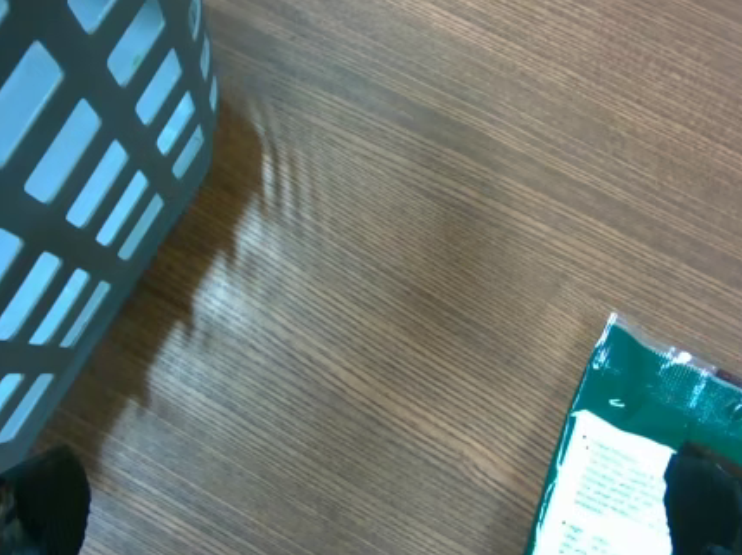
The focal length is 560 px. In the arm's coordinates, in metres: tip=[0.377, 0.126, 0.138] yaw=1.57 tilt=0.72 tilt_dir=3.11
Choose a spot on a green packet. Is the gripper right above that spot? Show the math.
Green packet: at (658, 400)
Going straight down, the gripper lands at: (367, 447)
Error right in the picture ~ 0.128 m
Error up in the picture ~ 0.020 m
Picture right, in the arm's axes = (cos(yaw), sin(yaw)) = (cos(1.57), sin(1.57)) = (0.001, 1.000)
Picture up, in the arm's axes = (-sin(yaw), cos(yaw)) = (-1.000, 0.001)
Move = error right * picture right + error up * picture up = 0.128 * (0.001, 1.000) + 0.020 * (-1.000, 0.001) = (-0.020, 0.128) m
Goal = tip + move = (0.377, 0.126) + (-0.020, 0.128) = (0.357, 0.254) m
Length of the move = sqrt((-0.020)**2 + 0.128**2) = 0.130 m
Lined up (within 0.02 m)? 0.130 >= 0.02, so no
